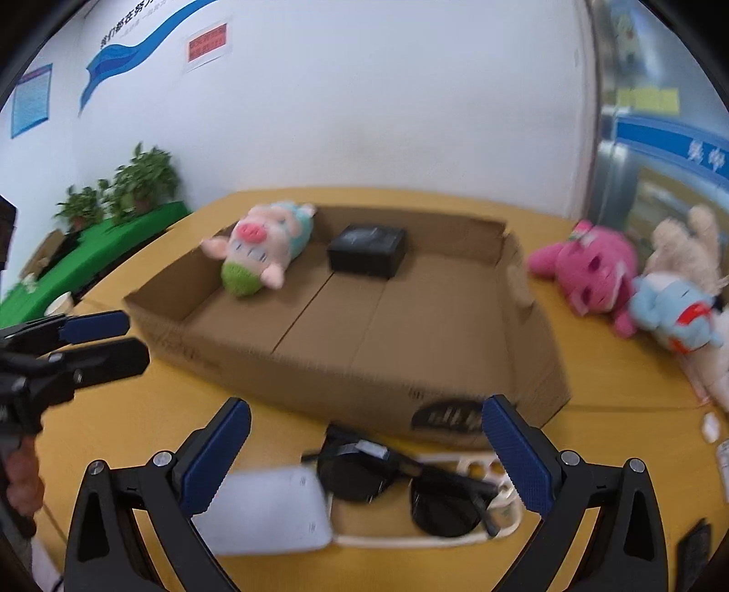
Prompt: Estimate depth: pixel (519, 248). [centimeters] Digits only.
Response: 33.0

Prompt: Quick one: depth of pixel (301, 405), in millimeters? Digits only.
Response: 220

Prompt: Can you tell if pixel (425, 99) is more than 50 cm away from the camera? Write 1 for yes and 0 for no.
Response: 1

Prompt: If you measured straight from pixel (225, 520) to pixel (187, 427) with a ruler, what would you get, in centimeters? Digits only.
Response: 11.6

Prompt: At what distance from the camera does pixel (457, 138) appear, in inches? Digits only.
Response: 28.4

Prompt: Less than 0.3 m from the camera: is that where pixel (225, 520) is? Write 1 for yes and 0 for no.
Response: 1

